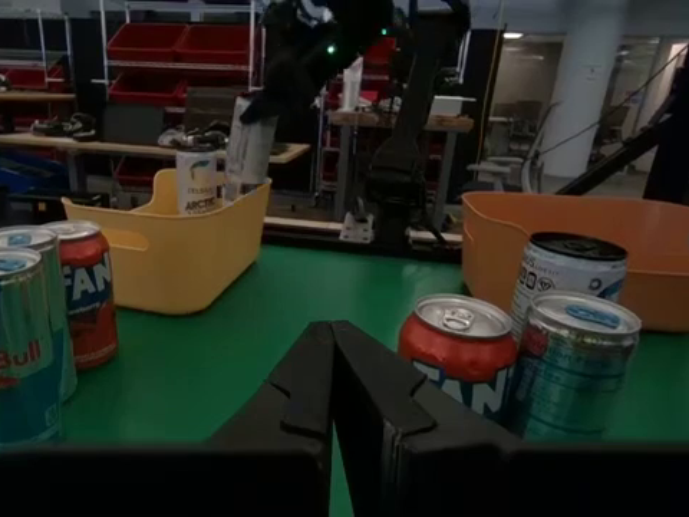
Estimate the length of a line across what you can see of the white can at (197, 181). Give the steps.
Actual size: about 5.0 cm
Edge pixels: (177, 183), (215, 180)
Size in pixels = sqrt((215 - 177)^2 + (183 - 180)^2) = 38 px
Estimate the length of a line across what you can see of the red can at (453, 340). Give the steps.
Actual size: about 6.2 cm
Edge pixels: (411, 315), (511, 374)
Size in pixels = sqrt((511 - 411)^2 + (374 - 315)^2) = 116 px
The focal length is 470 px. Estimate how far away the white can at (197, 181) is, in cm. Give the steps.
Distance = focal length * actual size / size in pixels = 470 * 5.0 / 38 = 61.8 cm
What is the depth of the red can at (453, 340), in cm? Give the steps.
Distance = focal length * actual size / size in pixels = 470 * 6.2 / 116 = 25.1 cm
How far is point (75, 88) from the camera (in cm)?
390.3
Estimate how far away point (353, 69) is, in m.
2.632
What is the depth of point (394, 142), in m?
0.717
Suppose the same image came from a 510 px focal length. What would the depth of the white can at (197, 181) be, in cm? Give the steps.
Distance = focal length * actual size / size in pixels = 510 * 5.0 / 38 = 67.1 cm
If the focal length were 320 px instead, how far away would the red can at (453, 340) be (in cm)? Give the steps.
Distance = focal length * actual size / size in pixels = 320 * 6.2 / 116 = 17.1 cm
